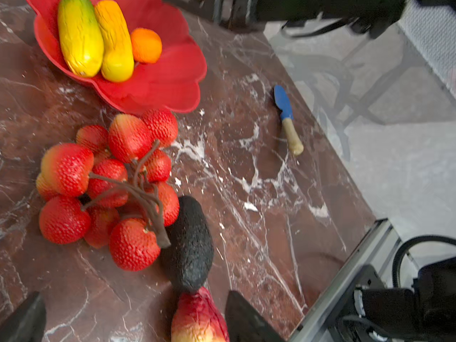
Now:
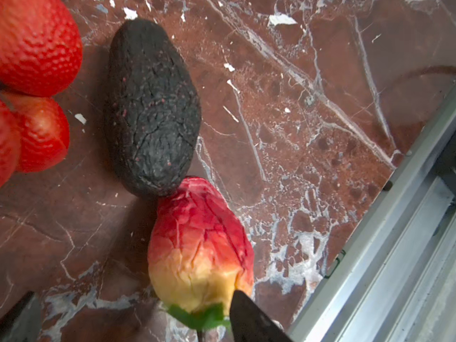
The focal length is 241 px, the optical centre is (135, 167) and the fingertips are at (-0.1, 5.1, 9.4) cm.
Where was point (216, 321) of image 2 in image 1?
out of view
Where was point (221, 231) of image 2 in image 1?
[217, 320]
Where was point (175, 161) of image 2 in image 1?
[202, 276]
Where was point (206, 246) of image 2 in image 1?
[211, 325]
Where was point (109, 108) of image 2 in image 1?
[174, 239]
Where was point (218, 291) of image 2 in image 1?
out of view
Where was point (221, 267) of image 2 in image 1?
[217, 338]
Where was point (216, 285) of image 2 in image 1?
out of view
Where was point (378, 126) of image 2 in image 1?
[296, 286]
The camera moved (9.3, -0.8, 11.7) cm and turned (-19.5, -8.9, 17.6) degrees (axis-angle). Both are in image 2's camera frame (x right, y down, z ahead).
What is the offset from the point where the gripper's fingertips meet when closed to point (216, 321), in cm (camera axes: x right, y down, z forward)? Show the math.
Same point in image 1: out of view, so can't triangulate
Depth by eye ~ 10.3 cm
Right of the camera ~ 3.5 cm
Down from the camera ~ 6.1 cm
Offset = (right, down, depth) - fingertips = (3.5, 6.1, 10.3) - (-0.1, 5.1, 9.4) = (3.6, 1.0, 0.9) cm
Is that point where the fingertips would close? maybe
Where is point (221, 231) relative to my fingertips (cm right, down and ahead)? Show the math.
Same point in image 1: (217, 320)
Lens distortion: small
Corrected for the turn = (217, 320) rotated by (19.5, 8.9, -17.6) degrees = (277, 196)
Disparity in x = 277 - 221 = 56 px
Pixels from centre = 277 - 135 = 142 px
Depth = (focal length * move right - pixels from centre * move ahead) / disparity = (241 * 9.3 - 142 * 11.7) / 56 = (2241.3 - 1661.4) / 56 = 579.9 / 56 = 10.4 cm
Right of the camera ~ 3.7 cm
Down from the camera ~ 2.6 cm
Offset = (right, down, depth) - fingertips = (3.7, 2.6, 10.4) - (-0.1, 5.1, 9.4) = (3.8, -2.5, 1.0) cm
Is that point where the fingertips would close? no
